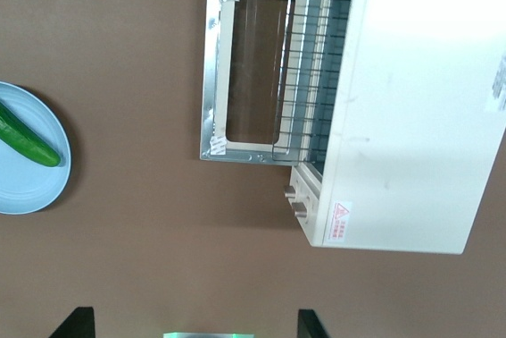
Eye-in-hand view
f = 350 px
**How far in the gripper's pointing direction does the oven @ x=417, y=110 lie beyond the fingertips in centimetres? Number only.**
24.2

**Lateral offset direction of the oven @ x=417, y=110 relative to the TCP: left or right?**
right

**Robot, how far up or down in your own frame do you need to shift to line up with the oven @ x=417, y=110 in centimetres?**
up by 11.3

